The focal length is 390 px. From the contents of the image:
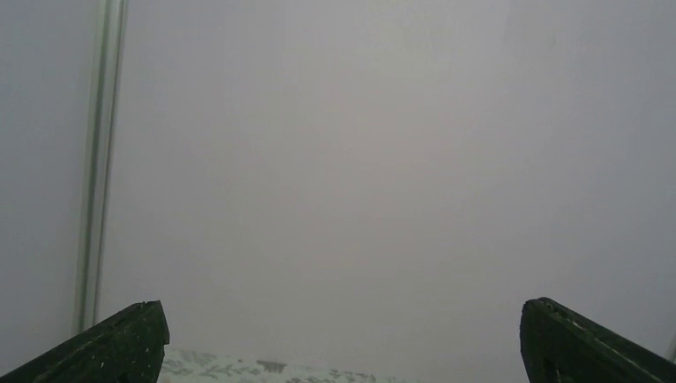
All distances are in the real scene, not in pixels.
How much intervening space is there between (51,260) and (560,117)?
0.851 metres

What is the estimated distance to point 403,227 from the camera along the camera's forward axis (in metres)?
0.710

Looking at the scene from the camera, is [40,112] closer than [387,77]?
Yes

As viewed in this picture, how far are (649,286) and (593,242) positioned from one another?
0.179m

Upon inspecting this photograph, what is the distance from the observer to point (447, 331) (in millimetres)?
784

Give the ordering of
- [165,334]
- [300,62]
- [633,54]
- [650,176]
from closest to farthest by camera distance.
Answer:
[165,334], [300,62], [633,54], [650,176]

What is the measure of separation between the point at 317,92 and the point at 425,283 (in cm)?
41.2

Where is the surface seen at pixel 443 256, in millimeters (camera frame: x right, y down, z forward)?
(199, 123, 735)

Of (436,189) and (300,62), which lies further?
(436,189)

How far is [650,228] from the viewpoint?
76.3cm

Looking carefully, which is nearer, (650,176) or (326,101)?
(326,101)

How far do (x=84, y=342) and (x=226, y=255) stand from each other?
64.6cm

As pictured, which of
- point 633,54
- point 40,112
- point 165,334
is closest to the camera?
point 165,334

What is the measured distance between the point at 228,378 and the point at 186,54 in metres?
0.563

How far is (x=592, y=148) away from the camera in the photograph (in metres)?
0.703

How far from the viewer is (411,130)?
2.171 ft

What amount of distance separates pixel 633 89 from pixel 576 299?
1.376ft

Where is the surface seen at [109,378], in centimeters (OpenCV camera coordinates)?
(-4.5, 3.7, 7.5)

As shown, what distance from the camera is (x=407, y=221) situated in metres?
0.708

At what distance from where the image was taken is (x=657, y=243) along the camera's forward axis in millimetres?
774

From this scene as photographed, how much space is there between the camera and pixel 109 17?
0.548 metres

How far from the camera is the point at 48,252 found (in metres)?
0.532

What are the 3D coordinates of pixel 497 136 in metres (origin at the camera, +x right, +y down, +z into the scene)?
(0.282, -0.098, 0.679)
